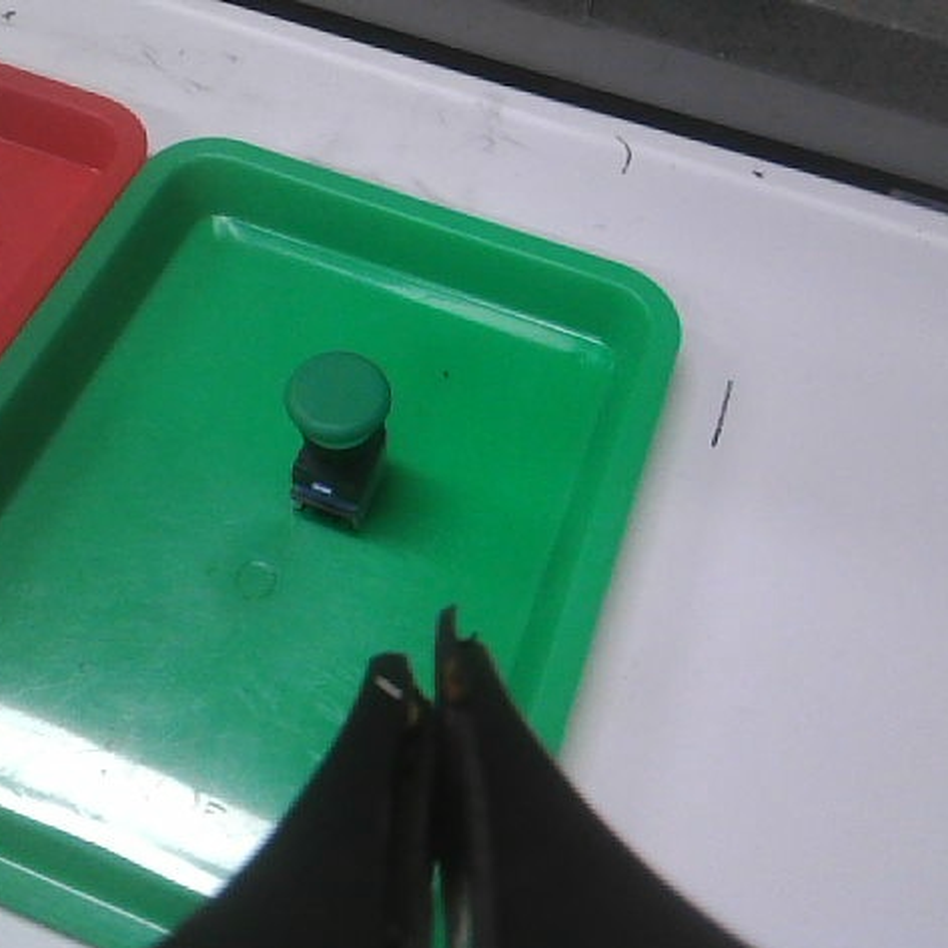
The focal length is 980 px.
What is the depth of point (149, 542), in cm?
39.7
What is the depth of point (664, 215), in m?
0.506
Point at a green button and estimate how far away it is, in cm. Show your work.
Pixel: (335, 391)
Edge pixels: (301, 430), (375, 365)
Span in pixels = sqrt((375 - 301)^2 + (430 - 365)^2) = 98 px
Actual span: about 3.6 cm
Depth = focal length * actual span / span in pixels = 980 * 3.6 / 98 = 36.0 cm
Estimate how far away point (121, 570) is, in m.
0.390
